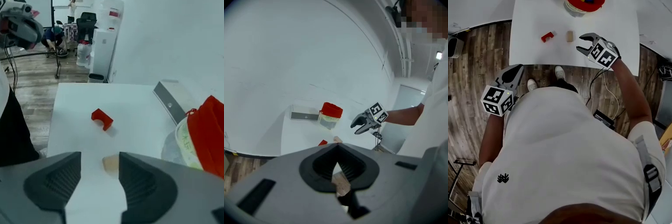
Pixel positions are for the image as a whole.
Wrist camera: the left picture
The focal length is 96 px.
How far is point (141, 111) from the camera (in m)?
0.353
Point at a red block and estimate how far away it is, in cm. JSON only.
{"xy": [101, 118], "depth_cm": 29.3}
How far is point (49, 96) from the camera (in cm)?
134.1
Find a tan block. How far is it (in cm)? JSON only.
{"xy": [111, 163], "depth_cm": 19.7}
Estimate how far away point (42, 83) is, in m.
1.505
